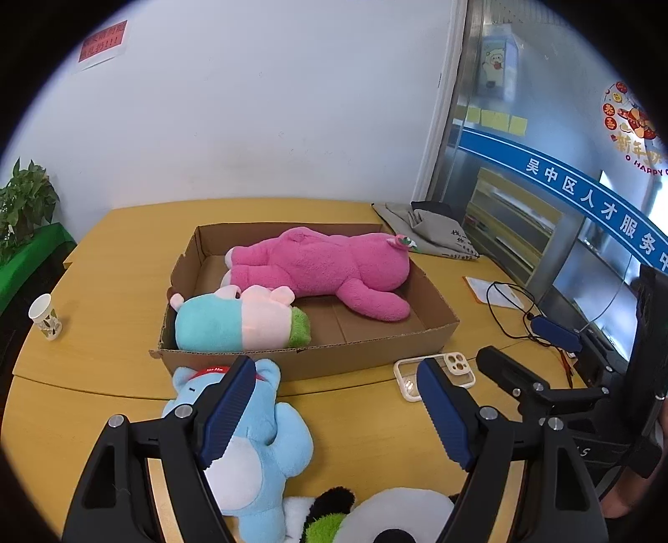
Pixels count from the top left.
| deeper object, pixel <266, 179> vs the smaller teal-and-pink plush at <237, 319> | Pixel <266, 179> |
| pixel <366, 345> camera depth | 0.32 m |
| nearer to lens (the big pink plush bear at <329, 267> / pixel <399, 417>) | Pixel <399, 417> |
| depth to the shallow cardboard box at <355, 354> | 0.33 m |
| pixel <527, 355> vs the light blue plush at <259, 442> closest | The light blue plush at <259, 442> |
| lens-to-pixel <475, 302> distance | 0.56 m |
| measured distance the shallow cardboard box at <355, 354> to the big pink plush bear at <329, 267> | 0.16 m |
